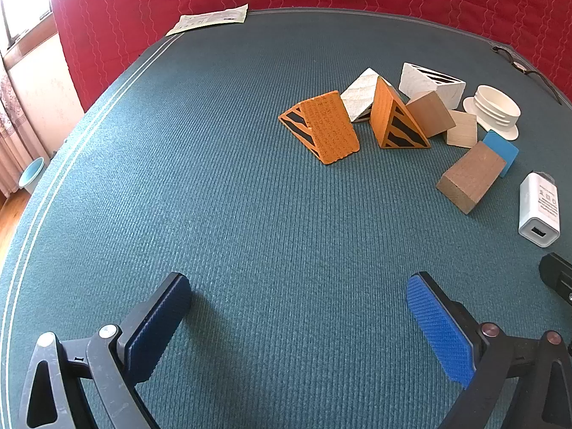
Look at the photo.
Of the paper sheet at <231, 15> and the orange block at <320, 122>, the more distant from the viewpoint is the paper sheet.
